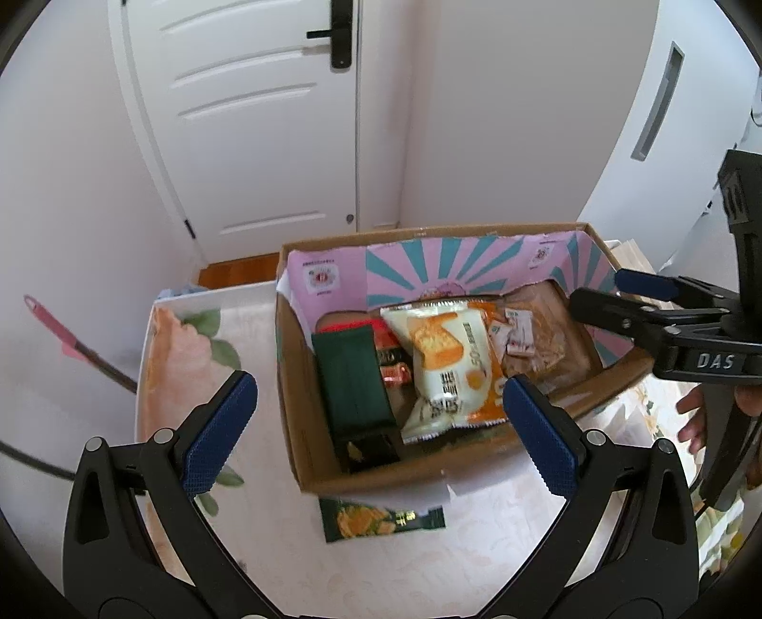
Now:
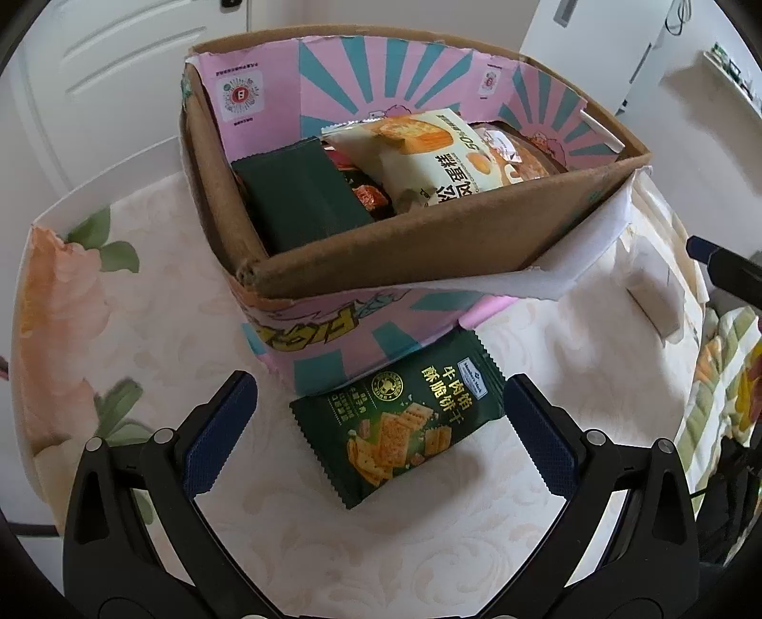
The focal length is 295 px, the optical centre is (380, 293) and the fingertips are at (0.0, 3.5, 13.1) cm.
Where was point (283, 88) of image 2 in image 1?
[354, 278]
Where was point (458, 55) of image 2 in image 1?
[509, 242]
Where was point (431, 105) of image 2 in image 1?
[480, 281]
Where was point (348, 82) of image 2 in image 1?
[407, 271]
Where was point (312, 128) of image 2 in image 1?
[376, 302]
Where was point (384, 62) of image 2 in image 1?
[439, 255]
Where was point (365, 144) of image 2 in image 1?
[405, 340]
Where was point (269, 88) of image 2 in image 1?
[343, 276]
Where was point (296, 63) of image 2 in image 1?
[364, 263]
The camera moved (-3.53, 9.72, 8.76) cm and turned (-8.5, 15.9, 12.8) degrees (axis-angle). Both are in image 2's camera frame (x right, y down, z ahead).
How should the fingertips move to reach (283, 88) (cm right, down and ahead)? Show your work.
Same point in image 1: (354, 278)
Lens distortion: too large to triangulate
Depth by eye ≈ 15.3 cm
Right of the camera ≈ -6.5 cm
Down from the camera ≈ -13.6 cm
From the fingertips = (right, down, depth) − fingertips = (-6.5, -13.6, 15.3) − (0.0, 3.5, 13.1) = (-6.5, -17.1, 2.2) cm
If I closed now, would that point be between the fingertips? no
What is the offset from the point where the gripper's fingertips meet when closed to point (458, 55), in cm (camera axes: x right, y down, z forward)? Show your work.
Same point in image 1: (509, 242)
Lens distortion: too large to triangulate
Depth by eye ≈ 18.5 cm
Right of the camera ≈ 6.7 cm
Down from the camera ≈ -20.5 cm
From the fingertips = (right, down, depth) − fingertips = (6.7, -20.5, 18.5) − (0.0, 3.5, 13.1) = (6.7, -24.0, 5.4) cm
If I closed now, would that point be between the fingertips? no
